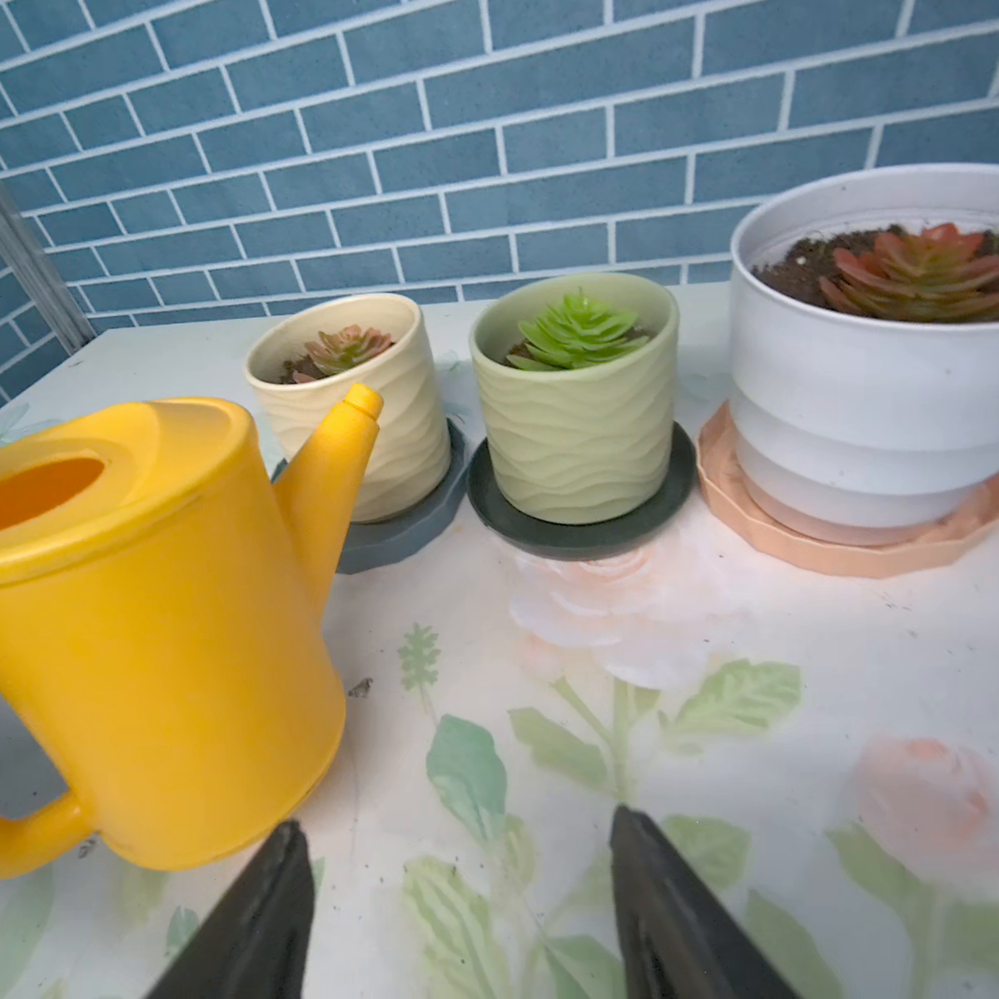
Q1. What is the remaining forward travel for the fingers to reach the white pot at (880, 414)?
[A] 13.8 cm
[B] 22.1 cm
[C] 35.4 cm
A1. A

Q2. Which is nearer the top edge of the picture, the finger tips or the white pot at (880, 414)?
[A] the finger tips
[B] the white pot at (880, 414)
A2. B

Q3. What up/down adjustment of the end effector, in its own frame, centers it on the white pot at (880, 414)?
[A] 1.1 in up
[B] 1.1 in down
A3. A

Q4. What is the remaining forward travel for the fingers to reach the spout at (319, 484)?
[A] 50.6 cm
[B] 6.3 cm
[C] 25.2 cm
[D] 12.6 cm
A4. D

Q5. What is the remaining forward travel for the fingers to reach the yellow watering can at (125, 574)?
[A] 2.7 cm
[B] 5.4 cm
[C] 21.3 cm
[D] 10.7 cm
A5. B

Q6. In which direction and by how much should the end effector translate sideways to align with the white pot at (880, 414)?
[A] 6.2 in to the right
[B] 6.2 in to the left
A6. A

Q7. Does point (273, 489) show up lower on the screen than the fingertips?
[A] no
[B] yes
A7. A

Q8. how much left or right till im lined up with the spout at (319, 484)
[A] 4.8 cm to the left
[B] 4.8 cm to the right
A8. A

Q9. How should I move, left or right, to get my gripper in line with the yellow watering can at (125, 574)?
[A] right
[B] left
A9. B

